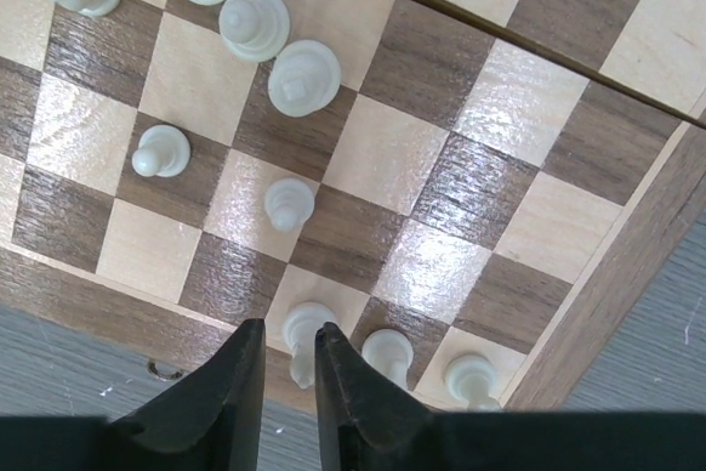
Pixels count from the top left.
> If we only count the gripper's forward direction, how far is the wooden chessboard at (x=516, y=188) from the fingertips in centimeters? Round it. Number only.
4
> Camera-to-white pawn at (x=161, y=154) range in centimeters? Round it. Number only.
15
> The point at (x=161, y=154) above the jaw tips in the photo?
yes
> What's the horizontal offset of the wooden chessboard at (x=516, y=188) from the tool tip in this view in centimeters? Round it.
right 7
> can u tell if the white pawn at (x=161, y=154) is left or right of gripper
left
